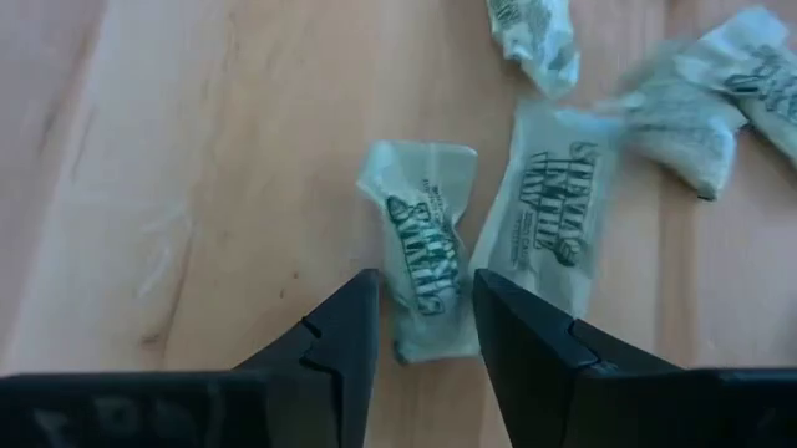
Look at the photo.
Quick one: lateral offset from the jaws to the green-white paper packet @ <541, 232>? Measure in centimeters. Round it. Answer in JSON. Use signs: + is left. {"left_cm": -3}
